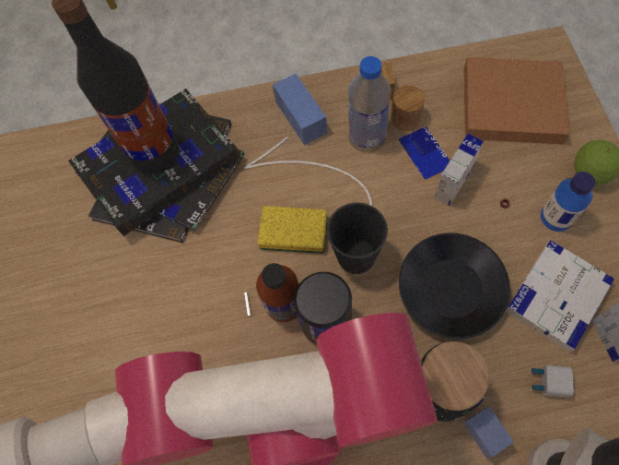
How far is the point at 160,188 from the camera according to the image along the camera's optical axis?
0.877m

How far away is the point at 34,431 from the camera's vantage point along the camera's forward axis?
0.606m

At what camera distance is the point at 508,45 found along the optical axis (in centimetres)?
101.1

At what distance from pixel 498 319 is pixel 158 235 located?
0.518 metres

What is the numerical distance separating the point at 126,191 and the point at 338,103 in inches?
14.58

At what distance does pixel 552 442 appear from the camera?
0.716m

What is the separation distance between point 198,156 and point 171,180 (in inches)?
2.15

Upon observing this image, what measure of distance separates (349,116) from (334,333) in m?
0.449

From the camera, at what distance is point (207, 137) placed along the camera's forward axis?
90.9 cm

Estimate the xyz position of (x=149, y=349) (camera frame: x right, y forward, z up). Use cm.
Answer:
(-22.4, 83.5, -16.4)

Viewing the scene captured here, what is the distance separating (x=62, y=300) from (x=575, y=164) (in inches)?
31.45

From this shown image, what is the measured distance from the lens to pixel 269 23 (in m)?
2.263

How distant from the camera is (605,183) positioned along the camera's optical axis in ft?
2.819

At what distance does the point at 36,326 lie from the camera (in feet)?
2.820

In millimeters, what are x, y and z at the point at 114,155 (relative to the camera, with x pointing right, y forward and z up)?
(-295, 905, 117)

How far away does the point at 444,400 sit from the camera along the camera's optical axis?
674 millimetres

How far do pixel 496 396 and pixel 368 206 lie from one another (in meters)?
0.312

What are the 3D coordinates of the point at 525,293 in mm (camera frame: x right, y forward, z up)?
(308, 808, -87)
